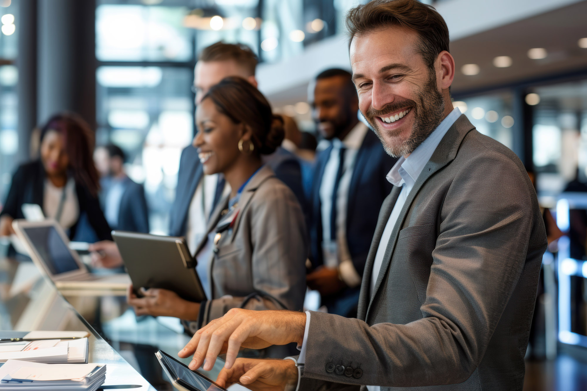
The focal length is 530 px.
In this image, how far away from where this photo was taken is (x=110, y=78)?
1031cm

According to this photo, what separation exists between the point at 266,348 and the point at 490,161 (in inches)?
29.6

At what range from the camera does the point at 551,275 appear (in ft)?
16.0

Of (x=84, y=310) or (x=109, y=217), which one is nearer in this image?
(x=84, y=310)

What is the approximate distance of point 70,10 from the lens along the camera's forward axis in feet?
18.9

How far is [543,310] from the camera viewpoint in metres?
4.97

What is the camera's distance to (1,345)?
1.32m

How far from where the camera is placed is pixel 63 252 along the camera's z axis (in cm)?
253

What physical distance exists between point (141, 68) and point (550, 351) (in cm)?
872

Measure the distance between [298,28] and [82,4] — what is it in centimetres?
490

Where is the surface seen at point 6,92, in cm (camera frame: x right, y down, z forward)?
(-509, -183, 933)

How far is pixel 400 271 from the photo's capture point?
112 centimetres

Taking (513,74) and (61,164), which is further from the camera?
(513,74)

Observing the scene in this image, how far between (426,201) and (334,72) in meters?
2.18

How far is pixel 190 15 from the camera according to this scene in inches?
400

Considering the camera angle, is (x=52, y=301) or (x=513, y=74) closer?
(x=52, y=301)

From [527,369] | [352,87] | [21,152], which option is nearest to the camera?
[352,87]

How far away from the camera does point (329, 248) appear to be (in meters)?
2.89

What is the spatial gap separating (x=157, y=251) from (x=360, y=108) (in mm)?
749

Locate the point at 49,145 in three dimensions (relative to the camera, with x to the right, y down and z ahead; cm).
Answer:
(-157, -32, 339)

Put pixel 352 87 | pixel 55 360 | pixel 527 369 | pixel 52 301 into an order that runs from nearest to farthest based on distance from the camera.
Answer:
pixel 55 360 → pixel 52 301 → pixel 352 87 → pixel 527 369

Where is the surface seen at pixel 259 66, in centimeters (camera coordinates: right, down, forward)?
(-75, -287, 1167)

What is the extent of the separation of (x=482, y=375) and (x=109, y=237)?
2719 mm
